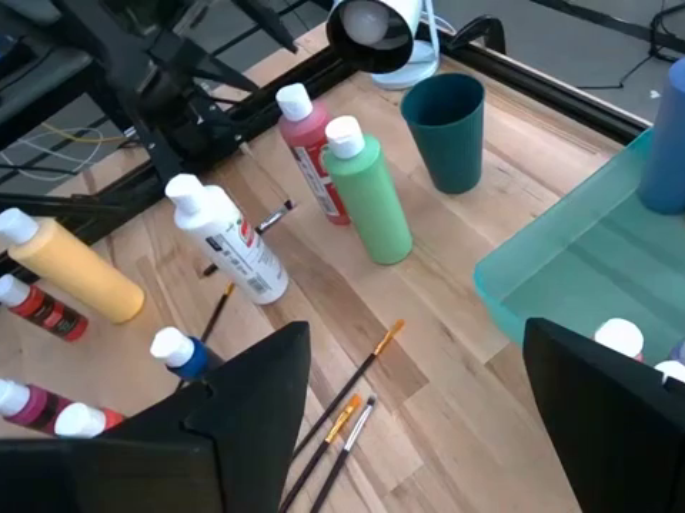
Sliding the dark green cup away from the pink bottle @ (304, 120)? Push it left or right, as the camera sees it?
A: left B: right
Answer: B
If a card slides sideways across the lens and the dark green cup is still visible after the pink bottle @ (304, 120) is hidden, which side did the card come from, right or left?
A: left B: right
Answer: A
